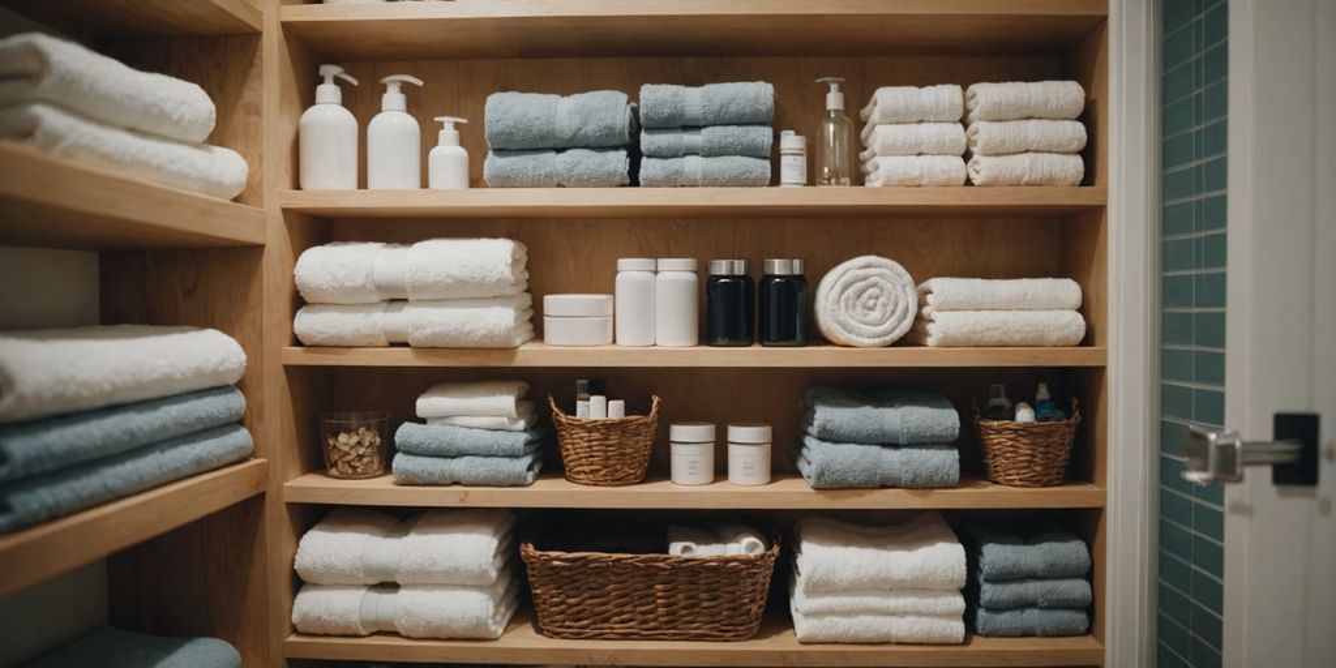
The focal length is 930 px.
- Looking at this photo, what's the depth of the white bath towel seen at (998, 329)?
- Along the camera's viewing axis, the white bath towel seen at (998, 329) is 1.44 metres out.
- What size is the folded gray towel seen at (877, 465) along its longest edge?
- At its longest, the folded gray towel seen at (877, 465) measures roughly 0.26 metres.
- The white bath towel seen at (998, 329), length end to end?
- In real life, the white bath towel seen at (998, 329) is about 0.27 metres long.
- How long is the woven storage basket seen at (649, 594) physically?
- The longest visible dimension of the woven storage basket seen at (649, 594) is 0.36 metres.
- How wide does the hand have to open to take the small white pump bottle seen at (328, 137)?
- The true width of the small white pump bottle seen at (328, 137) is 0.09 metres.
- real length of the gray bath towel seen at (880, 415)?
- The estimated length of the gray bath towel seen at (880, 415) is 0.25 metres.
